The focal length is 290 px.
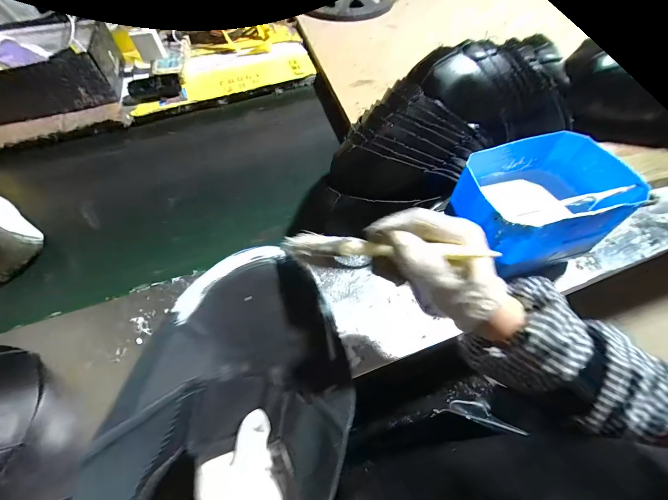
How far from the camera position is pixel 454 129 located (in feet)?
1.26

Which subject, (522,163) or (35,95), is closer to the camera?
(522,163)

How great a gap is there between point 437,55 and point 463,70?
1.65 inches

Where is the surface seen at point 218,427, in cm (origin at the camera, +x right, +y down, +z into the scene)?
(-10.3, 15.8, 25.6)

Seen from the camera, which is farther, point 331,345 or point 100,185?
point 100,185

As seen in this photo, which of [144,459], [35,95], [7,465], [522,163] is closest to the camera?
[144,459]

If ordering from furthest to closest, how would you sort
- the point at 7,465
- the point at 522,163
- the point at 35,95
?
1. the point at 35,95
2. the point at 522,163
3. the point at 7,465

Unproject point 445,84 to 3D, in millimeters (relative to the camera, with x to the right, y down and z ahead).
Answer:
(146, -217, 376)

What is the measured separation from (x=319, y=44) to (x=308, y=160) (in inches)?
11.99

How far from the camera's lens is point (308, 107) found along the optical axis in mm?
708

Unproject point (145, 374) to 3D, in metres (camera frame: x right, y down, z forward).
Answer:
(-0.134, 0.089, 0.204)

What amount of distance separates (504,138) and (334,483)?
46.0 centimetres

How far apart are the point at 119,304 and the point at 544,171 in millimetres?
654

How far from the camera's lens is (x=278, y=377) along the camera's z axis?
0.946ft

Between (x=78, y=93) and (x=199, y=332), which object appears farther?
(x=78, y=93)

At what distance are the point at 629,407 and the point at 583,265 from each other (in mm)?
253

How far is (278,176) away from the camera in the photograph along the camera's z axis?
0.76 meters

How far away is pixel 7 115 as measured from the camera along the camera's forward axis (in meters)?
0.61

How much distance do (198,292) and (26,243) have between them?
0.41 meters

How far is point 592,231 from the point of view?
34.7cm

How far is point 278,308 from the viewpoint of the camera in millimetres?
293

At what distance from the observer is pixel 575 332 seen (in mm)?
236

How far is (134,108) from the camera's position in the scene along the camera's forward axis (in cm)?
64.7
